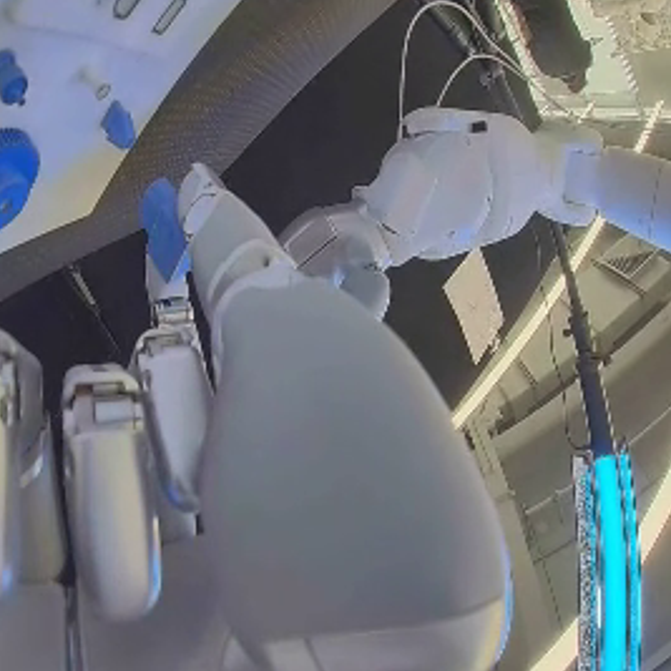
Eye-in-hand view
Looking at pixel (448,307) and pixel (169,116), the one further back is pixel (448,307).
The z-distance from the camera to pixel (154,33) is 14.4 cm.
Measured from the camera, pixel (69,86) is 12.6 cm away.
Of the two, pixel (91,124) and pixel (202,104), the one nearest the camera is pixel (91,124).
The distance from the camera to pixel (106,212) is 30.9 cm.
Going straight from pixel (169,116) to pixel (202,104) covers 4.9 cm.
